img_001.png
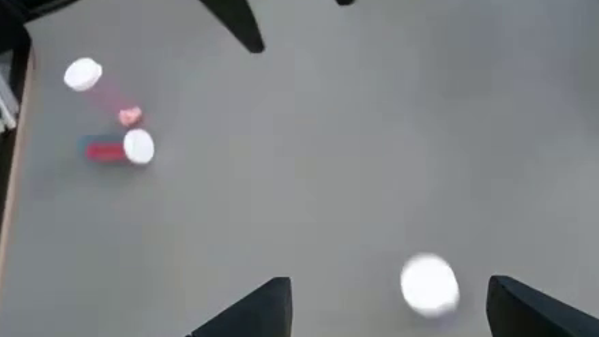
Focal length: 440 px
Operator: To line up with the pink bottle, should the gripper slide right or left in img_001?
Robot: left
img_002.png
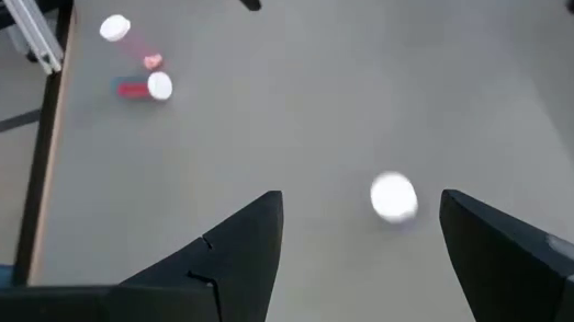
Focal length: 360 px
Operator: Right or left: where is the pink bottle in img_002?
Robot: left
